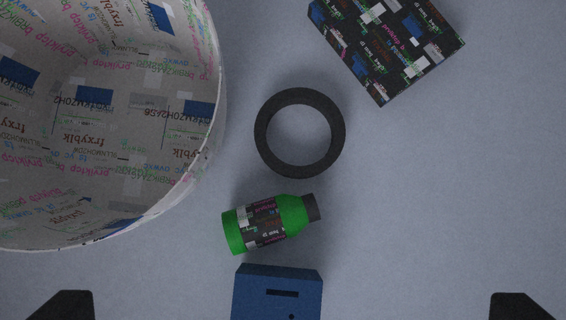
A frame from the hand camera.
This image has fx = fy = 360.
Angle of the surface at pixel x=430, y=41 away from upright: 90 deg
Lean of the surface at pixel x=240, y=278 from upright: 90 deg
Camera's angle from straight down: 7 deg
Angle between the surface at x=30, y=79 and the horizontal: 79 deg
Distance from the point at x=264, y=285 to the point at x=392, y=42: 29.5 cm
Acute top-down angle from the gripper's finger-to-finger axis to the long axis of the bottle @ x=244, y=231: 18 deg
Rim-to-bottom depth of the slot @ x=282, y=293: 0.9 cm
